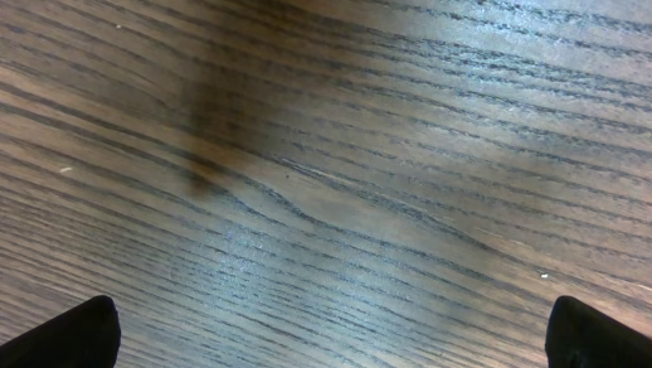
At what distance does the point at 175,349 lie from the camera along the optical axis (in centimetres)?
14.5

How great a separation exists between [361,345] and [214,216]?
6.5 cm

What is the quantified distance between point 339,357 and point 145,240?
2.93 inches

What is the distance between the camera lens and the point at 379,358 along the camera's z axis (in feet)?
0.454

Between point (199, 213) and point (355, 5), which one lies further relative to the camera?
point (199, 213)

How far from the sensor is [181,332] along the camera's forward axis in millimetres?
141

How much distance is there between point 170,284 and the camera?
0.439 feet

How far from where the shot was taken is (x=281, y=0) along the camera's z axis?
0.099 metres

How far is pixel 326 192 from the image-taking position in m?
0.117

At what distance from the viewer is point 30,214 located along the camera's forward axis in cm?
12.8

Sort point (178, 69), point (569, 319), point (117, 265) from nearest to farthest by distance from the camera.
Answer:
point (569, 319)
point (178, 69)
point (117, 265)

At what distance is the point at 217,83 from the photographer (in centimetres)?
10.8

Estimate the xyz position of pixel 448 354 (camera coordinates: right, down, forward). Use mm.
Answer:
(40, 56, 136)

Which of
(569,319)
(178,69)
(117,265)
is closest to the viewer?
(569,319)

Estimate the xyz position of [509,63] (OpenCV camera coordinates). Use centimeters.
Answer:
(4.5, -3.0, 10.0)

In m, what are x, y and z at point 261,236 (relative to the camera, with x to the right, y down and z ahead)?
(-0.020, 0.016, 0.124)

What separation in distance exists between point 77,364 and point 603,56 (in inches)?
5.35

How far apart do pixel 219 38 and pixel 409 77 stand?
0.049 m

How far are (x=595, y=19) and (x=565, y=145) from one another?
0.102 feet

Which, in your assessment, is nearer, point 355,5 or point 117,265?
point 355,5

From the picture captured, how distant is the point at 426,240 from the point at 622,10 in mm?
74

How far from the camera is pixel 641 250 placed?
4.56 inches
